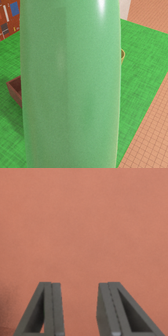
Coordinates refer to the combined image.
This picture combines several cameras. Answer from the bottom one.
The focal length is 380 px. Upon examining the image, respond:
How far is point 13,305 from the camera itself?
8.95 inches

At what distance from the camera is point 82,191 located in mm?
185

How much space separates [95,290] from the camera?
0.701 feet

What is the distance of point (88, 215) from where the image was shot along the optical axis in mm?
192
